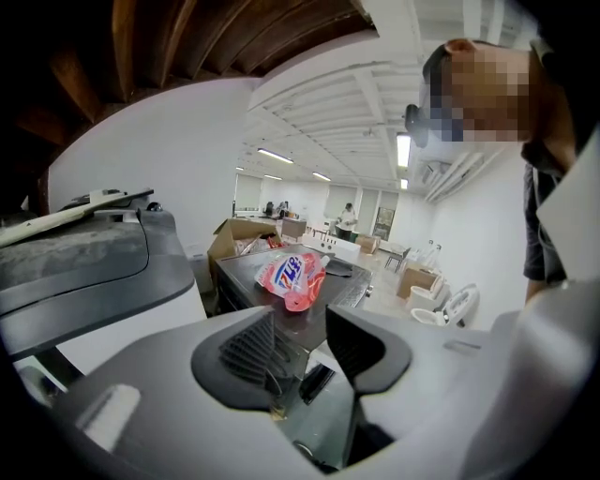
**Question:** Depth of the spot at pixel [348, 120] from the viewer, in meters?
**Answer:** 1.815m

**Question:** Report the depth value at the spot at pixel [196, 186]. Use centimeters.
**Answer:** 107.3cm

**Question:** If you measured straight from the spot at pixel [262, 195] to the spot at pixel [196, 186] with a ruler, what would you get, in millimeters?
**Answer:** 4363mm

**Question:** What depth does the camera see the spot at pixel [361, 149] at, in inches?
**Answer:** 108.0in

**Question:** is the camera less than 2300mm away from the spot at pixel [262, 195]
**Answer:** no

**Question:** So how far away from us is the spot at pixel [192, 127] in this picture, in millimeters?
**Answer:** 827mm

